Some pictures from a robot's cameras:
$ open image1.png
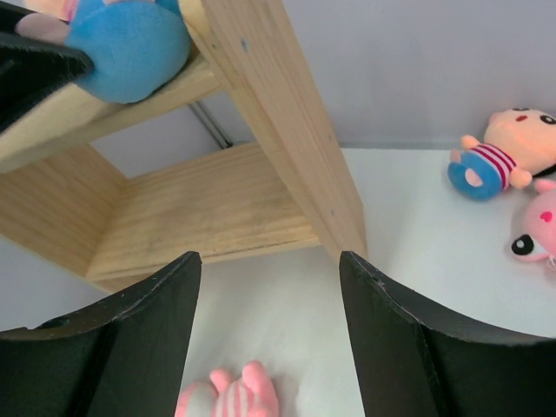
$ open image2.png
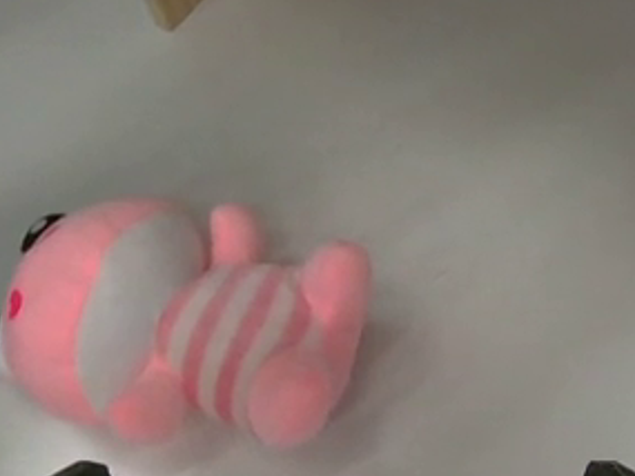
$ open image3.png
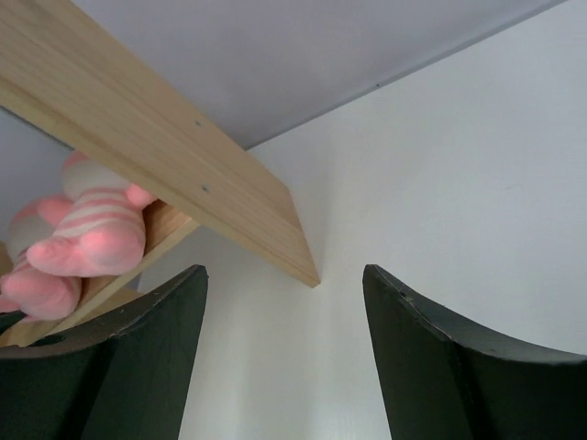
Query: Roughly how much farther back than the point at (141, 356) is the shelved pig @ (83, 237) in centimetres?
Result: 24.5
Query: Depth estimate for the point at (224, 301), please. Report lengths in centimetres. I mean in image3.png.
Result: 58.9
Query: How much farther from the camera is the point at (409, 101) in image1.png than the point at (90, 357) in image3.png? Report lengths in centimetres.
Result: 55.1
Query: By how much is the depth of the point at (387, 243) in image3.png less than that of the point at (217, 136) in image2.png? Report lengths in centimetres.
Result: 8.2
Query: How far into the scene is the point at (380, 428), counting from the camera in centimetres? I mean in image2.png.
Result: 42.5
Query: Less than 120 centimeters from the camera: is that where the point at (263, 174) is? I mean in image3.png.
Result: yes
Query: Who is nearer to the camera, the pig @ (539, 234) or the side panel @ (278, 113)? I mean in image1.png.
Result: side panel
